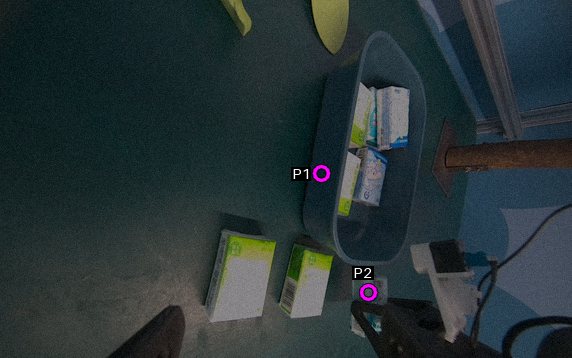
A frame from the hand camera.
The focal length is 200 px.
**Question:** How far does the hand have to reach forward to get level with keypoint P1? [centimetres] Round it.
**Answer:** 14

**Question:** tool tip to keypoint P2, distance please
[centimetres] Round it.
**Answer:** 22

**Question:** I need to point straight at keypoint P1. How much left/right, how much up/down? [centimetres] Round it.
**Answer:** 4 right, 0 up

